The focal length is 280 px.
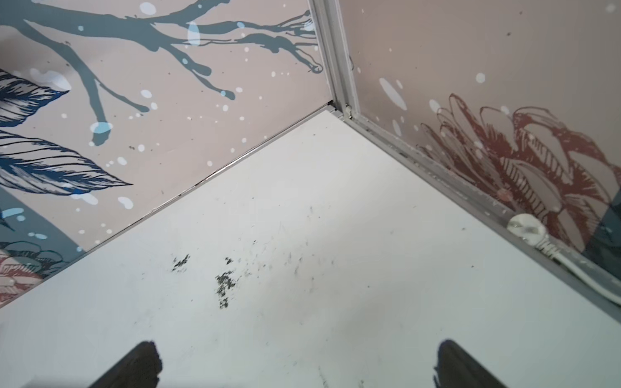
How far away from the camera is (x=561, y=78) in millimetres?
226

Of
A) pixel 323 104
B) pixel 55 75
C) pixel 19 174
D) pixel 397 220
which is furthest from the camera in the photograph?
pixel 323 104

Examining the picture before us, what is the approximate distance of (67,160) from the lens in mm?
433

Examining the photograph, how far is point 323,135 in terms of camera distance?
494 millimetres

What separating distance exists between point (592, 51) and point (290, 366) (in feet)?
1.081

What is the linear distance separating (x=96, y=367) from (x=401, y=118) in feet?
1.724

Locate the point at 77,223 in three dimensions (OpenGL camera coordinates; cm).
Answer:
(-41.8, -5.0, -48.2)

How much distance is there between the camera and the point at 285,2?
45.7cm

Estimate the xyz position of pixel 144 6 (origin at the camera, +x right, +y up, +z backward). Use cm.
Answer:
(-23.3, 24.7, -38.2)

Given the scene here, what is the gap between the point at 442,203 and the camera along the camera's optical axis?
0.339m

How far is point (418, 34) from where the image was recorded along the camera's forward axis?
32.9 centimetres

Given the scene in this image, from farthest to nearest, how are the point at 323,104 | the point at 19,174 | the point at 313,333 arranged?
the point at 323,104, the point at 19,174, the point at 313,333

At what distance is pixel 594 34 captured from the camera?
0.194 metres

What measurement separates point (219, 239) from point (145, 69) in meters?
0.272

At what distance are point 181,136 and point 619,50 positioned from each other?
52.7cm

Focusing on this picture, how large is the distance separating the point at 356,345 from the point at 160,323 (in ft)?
0.792

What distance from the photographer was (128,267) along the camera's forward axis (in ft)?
1.383

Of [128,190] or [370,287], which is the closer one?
[370,287]

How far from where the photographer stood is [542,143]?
0.887 ft

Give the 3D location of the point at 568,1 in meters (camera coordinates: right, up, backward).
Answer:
(0.171, 0.120, -0.195)

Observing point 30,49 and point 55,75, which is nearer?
point 30,49

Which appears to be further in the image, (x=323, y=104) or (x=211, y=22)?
(x=323, y=104)

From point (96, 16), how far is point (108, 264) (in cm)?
34.2
